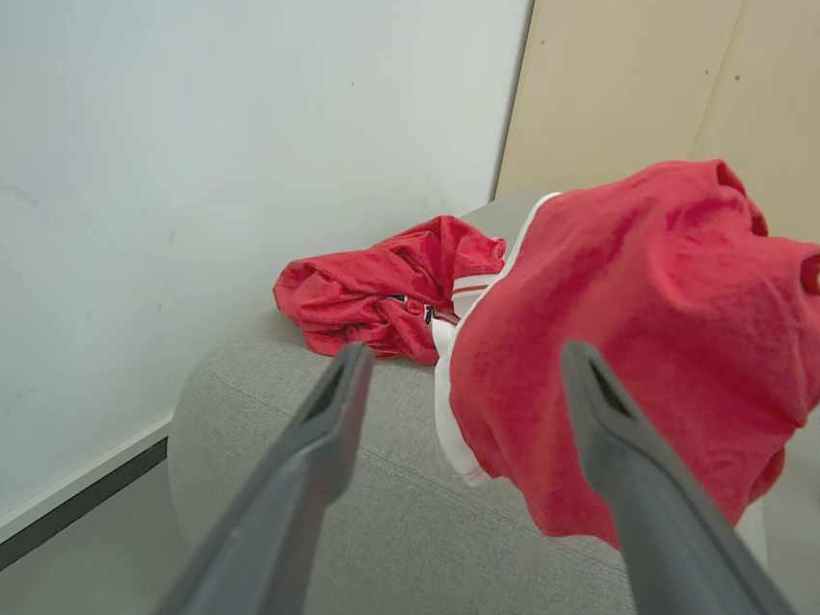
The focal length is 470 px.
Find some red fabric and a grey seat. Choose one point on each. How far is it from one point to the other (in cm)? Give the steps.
Red fabric: at (653, 275), depth ≈ 15.7 cm
Grey seat: at (439, 571), depth ≈ 35.5 cm
Offset in the image plane ≈ 22.2 cm
Depth offset = 35.5 − 15.7 = 19.8 cm
Straight-line distance = √(offset in the image plane² + depth offset²) = √(22.2² + 19.8²) = 29.7 cm
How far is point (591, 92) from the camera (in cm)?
140.2
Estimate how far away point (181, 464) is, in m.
0.452
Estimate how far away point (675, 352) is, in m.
0.161
